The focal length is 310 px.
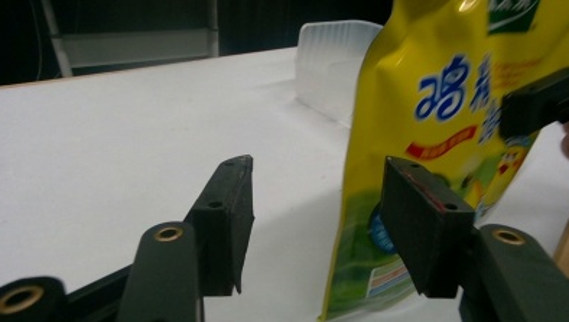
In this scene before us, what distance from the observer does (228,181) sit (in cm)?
8.5

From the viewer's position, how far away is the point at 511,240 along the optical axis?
6.7 cm

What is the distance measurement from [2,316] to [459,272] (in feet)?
0.290

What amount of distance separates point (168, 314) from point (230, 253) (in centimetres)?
2.7

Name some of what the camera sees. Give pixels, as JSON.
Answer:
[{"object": "pouch", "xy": [445, 98]}]

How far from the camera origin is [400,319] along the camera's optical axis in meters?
0.235

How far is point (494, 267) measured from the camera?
0.060m

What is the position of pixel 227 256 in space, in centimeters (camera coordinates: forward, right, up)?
(7.4, -1.3, -2.2)

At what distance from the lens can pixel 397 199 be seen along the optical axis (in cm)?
9.2

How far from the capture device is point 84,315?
5.9 cm

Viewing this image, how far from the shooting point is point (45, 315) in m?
0.049

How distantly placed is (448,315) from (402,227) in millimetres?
205

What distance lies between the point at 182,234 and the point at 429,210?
0.057 m

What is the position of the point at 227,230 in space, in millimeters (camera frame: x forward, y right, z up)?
(72, -13, -16)

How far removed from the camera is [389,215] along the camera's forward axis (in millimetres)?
98
